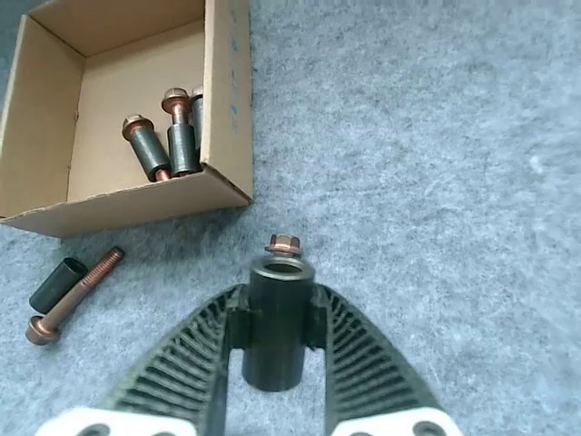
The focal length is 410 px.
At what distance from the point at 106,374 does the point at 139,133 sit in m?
0.148

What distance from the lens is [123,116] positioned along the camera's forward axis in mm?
297

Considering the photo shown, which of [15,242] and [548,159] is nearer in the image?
[548,159]

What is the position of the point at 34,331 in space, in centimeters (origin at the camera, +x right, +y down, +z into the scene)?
(-16.0, 6.9, 24.7)

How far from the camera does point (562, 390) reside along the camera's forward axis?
16.7 cm

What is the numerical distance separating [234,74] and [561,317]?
0.678 ft

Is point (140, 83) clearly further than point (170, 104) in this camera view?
Yes

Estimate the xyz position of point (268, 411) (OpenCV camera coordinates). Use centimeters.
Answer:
(-1.6, 9.5, 20.3)

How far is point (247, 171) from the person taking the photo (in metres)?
0.237

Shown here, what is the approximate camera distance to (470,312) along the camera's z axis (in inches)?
7.35

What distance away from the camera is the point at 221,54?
0.743 feet

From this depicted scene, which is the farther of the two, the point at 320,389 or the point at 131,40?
the point at 131,40

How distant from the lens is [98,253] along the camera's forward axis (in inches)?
10.63

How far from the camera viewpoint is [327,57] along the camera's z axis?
255 millimetres

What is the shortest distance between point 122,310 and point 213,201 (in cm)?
9.0

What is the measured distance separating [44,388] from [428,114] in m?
0.280

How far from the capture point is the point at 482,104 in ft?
0.701

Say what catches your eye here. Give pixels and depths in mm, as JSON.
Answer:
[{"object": "loose copper bolt", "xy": [283, 243], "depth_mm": 211}, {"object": "box", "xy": [228, 101], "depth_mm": 226}, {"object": "dark sleeve", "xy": [277, 328], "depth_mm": 107}]
